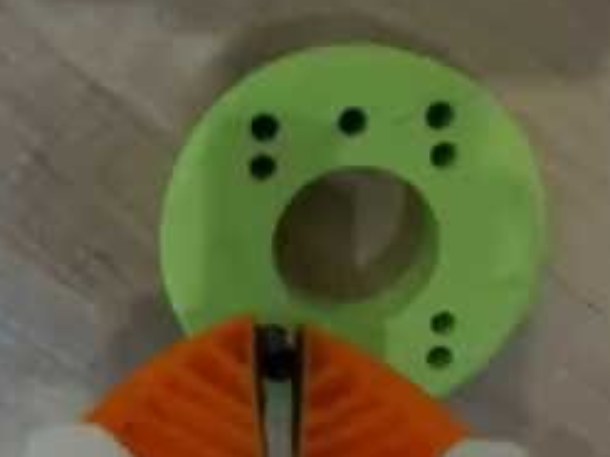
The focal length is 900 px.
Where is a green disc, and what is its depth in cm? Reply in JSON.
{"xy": [453, 191], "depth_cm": 20.3}
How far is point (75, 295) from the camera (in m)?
0.224
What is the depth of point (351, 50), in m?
0.196
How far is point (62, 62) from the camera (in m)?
0.206
